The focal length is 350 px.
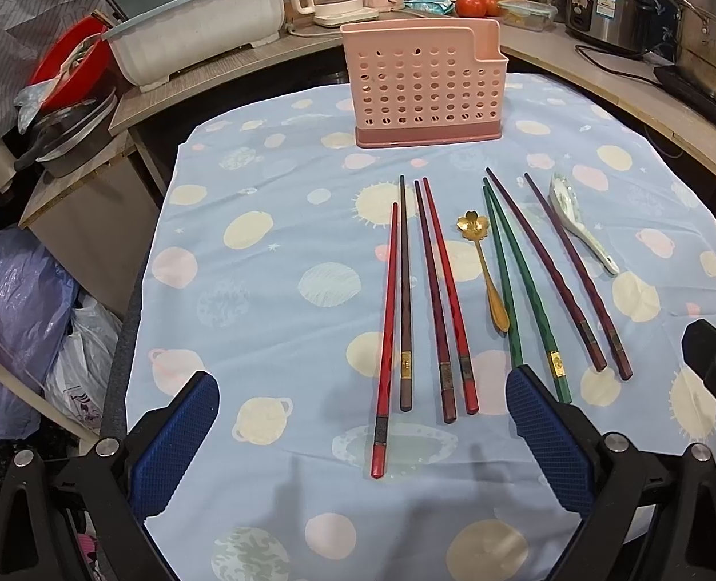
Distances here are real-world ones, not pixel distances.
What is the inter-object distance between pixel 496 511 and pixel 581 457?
14.0cm

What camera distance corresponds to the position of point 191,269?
1.018 feet

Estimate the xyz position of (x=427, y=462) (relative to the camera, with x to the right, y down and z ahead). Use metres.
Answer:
(0.042, 0.105, 0.193)

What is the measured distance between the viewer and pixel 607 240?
0.273 m

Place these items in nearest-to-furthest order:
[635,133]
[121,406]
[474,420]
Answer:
1. [474,420]
2. [121,406]
3. [635,133]

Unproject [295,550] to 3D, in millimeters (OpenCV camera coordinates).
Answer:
(-37, 157, 166)

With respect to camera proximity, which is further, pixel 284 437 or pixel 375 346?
pixel 375 346

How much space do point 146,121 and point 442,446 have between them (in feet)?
2.506

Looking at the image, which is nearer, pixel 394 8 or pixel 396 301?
pixel 396 301

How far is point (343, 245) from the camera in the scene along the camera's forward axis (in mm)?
308

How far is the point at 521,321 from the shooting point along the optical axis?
241mm

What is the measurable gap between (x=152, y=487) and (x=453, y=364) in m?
0.200

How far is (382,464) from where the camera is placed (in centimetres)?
19.4

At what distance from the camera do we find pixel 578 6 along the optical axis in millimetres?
529

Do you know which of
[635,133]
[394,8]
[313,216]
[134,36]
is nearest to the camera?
[313,216]

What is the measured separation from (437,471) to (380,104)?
363 mm

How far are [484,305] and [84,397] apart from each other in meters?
1.004

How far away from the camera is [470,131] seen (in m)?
0.387

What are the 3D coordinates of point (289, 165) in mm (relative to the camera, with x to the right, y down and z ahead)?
(-82, -148, 396)

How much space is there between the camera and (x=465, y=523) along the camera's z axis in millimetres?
166

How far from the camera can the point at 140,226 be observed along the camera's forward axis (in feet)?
2.382

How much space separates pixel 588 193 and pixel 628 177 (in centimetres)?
8.9
